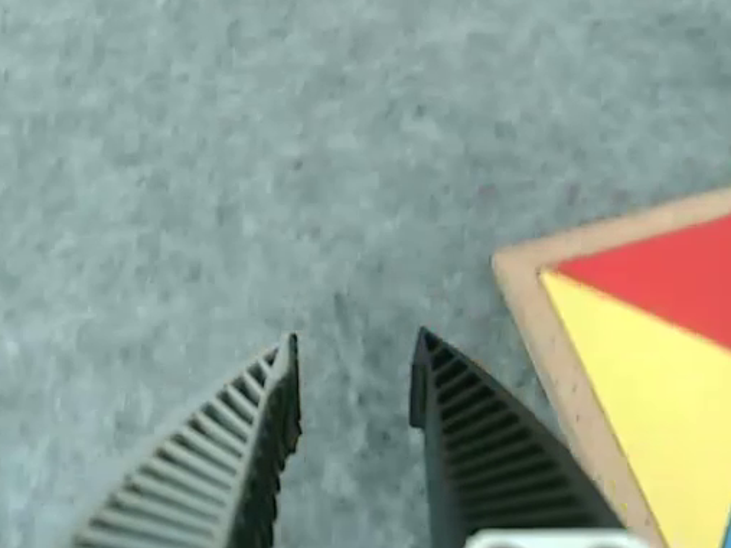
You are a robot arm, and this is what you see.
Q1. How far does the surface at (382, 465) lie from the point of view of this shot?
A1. Looks like 16.3 centimeters.

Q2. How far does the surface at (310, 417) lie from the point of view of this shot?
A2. Looks like 16.7 centimeters.

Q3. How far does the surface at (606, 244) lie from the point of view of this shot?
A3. Looks like 18.6 centimeters.

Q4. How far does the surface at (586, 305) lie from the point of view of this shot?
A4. Looks like 17.3 centimeters.

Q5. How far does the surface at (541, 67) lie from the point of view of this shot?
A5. Looks like 21.5 centimeters.

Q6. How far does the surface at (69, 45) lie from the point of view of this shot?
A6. Looks like 21.2 centimeters.

